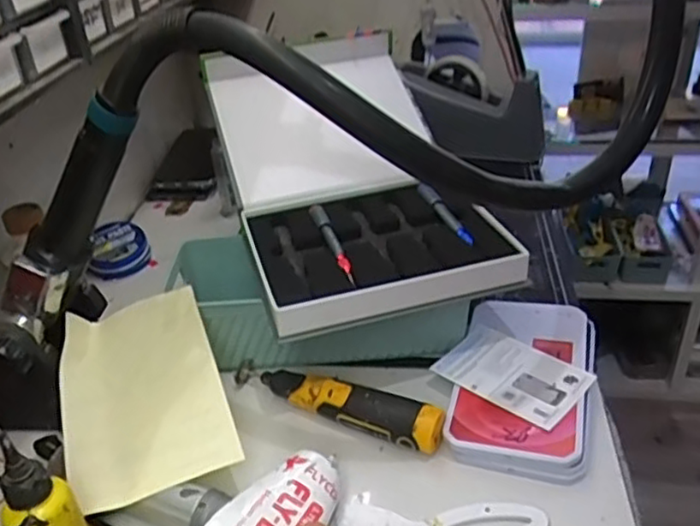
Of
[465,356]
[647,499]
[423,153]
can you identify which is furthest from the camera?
[647,499]

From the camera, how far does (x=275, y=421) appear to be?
1.605 feet

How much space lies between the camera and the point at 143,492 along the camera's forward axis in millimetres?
400

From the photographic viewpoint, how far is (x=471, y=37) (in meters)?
1.015

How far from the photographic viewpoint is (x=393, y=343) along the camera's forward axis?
52.1cm

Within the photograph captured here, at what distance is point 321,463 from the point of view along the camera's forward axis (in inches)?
16.08

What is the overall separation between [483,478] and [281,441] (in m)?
0.144

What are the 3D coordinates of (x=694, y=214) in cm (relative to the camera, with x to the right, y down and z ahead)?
(91.5, -12.8, 174.9)

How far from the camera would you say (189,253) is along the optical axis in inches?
22.59

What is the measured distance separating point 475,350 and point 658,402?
1227 millimetres

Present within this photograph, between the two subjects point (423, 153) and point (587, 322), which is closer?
point (423, 153)

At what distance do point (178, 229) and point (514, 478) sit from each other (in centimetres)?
50.9

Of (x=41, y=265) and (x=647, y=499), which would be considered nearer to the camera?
(x=41, y=265)

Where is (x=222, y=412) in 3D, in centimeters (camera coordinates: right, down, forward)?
(-8.3, 9.7, 42.9)

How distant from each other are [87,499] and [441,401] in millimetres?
254

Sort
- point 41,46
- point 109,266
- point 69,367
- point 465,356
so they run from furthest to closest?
point 109,266 → point 465,356 → point 69,367 → point 41,46

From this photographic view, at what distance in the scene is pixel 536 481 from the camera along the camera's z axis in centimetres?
42.7

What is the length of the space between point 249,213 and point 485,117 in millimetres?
438

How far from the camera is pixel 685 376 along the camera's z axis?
152.9 cm

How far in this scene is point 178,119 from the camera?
3.059ft

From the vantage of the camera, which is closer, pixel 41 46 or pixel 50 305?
pixel 41 46

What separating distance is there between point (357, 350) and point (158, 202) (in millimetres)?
407

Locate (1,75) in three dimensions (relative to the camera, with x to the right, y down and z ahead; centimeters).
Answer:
(-20.2, -10.8, 38.2)
